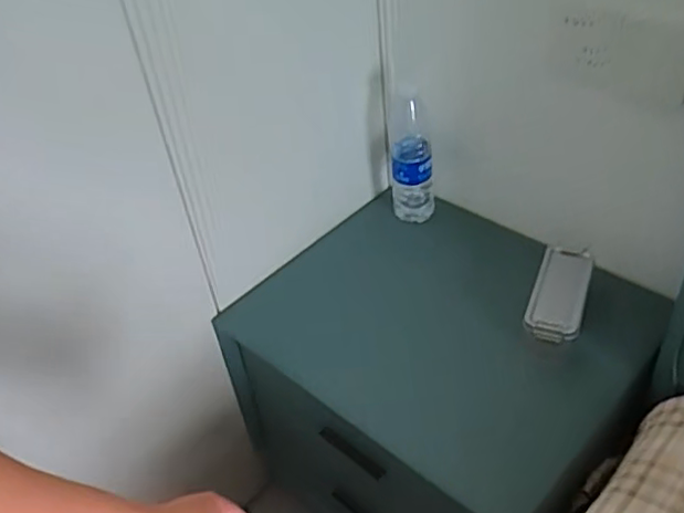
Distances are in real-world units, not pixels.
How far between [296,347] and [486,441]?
0.268m

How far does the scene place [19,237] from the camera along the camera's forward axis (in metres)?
0.722

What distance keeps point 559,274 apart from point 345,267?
0.296m

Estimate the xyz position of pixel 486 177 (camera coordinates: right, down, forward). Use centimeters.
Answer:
(20.8, -11.3, 97.7)

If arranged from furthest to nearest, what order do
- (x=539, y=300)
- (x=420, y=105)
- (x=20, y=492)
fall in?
1. (x=420, y=105)
2. (x=539, y=300)
3. (x=20, y=492)

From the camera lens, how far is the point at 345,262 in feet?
3.242

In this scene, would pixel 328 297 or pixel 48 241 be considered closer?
pixel 48 241

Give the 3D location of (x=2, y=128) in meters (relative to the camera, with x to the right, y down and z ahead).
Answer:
(-0.332, -0.125, 0.667)

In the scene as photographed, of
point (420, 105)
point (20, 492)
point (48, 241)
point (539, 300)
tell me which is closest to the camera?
point (20, 492)

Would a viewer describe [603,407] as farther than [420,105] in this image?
No

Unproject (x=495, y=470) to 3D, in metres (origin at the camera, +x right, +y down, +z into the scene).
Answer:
(0.163, 0.226, 0.722)

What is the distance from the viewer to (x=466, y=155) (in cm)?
96.4

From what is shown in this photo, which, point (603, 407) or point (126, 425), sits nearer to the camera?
point (603, 407)

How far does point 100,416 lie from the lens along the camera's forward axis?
82.7 centimetres

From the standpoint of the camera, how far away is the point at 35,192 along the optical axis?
717mm

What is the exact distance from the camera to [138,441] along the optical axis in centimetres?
87.1

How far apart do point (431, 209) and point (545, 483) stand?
450 mm

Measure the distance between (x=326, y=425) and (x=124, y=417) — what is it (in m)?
0.255

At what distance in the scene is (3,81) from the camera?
0.638 meters

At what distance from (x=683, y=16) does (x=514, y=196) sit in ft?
1.088

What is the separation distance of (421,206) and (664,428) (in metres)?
0.457

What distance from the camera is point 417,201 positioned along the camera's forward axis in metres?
1.020

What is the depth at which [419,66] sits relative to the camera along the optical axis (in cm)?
91.8
